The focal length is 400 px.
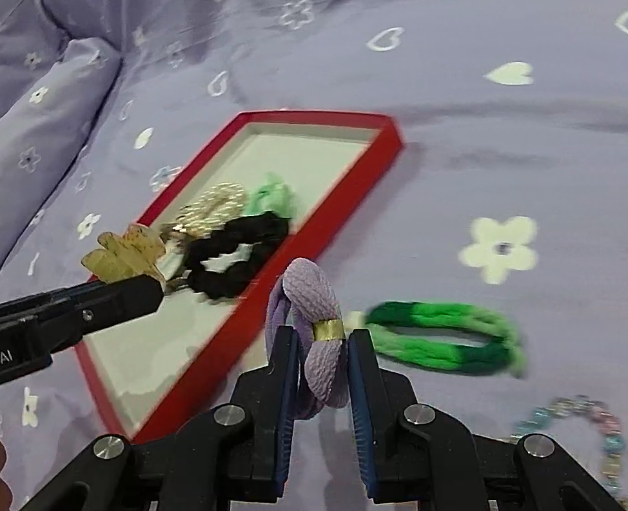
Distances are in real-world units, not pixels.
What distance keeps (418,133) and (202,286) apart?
0.623 feet

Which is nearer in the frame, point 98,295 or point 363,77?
point 98,295

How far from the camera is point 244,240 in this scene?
0.277 m

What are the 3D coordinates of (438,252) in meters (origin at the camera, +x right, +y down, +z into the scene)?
(0.069, -0.001, 0.213)

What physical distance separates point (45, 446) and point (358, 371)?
0.332 m

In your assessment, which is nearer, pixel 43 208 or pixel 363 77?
pixel 363 77

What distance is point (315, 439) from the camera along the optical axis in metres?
0.180

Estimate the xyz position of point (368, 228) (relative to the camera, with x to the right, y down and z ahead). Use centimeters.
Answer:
(3.4, -1.7, 25.0)

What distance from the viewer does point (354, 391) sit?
0.096 metres

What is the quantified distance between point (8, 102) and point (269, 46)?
0.685 metres

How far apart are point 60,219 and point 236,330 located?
1.552ft

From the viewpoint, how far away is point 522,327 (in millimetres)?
166

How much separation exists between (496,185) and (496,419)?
13.5 cm

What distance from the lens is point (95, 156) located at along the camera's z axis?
1.939 ft

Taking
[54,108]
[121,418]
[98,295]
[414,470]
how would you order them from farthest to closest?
[54,108] → [121,418] → [98,295] → [414,470]

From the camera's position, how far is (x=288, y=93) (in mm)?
392

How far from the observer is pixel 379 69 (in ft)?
1.074

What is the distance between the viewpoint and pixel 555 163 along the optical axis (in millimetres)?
200

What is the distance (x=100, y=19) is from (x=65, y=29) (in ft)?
0.550

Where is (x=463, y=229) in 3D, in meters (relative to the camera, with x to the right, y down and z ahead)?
(0.084, -0.014, 0.213)

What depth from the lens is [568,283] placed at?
16.4 cm

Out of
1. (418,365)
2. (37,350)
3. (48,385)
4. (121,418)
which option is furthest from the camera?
(48,385)

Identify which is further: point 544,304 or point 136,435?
point 136,435
